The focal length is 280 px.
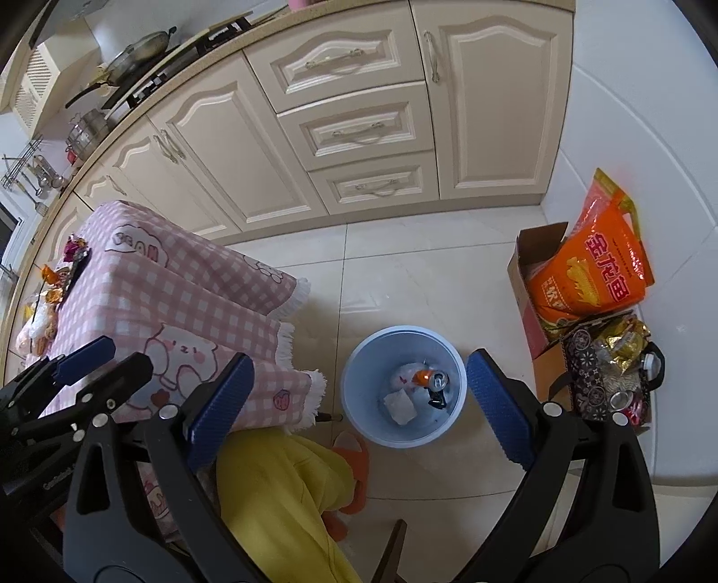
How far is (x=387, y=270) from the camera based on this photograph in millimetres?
937

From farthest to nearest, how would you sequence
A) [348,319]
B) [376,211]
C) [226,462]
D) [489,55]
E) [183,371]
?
[376,211] → [348,319] → [489,55] → [226,462] → [183,371]

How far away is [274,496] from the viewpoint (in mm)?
244

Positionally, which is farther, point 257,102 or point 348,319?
point 348,319

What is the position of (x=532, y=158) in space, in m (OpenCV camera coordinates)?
(0.545, -0.374, 0.700)

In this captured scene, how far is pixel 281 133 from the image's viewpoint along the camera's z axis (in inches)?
27.46

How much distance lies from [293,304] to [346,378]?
0.610 feet

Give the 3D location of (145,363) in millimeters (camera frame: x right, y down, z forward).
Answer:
(-118, 48, 112)

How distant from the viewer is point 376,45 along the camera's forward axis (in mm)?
468

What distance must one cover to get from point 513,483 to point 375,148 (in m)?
1.033

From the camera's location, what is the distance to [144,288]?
0.717ft

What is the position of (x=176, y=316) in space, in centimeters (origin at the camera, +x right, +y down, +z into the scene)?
(-19.9, 4.3, 24.9)

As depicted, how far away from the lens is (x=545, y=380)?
0.539 metres

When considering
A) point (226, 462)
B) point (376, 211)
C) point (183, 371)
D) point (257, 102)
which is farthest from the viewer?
point (376, 211)

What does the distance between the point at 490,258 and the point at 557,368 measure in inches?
18.92

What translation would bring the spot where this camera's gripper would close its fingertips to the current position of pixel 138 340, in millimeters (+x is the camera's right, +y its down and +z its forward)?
(-196, 20, 51)

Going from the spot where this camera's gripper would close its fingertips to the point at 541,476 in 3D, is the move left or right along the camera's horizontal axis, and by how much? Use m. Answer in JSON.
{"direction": "right", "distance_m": 0.042}

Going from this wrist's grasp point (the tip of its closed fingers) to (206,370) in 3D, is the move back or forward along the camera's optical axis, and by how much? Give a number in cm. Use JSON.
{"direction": "forward", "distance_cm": 9.5}

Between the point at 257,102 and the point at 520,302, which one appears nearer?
the point at 257,102

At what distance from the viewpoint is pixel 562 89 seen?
0.463 metres

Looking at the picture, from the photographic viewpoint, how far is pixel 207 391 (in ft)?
0.264

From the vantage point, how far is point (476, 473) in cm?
55.9

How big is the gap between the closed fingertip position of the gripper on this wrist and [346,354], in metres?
0.732

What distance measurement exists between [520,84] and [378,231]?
2.337ft

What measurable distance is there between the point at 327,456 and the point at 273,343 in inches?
9.78

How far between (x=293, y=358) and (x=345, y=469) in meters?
0.463

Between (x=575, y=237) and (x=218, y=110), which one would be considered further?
(x=218, y=110)
